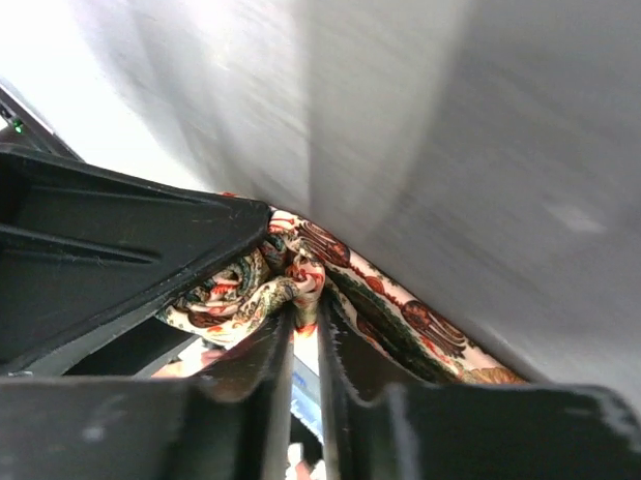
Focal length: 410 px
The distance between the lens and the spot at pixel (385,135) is 7.2 cm.
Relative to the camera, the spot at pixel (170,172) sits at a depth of 19.6 cm.
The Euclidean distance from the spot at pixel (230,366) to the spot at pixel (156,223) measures 5.7 cm.
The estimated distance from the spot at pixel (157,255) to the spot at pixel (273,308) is 3.7 cm.
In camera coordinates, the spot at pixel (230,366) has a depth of 8.1 cm.
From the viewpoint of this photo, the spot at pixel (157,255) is 11.5 cm away.
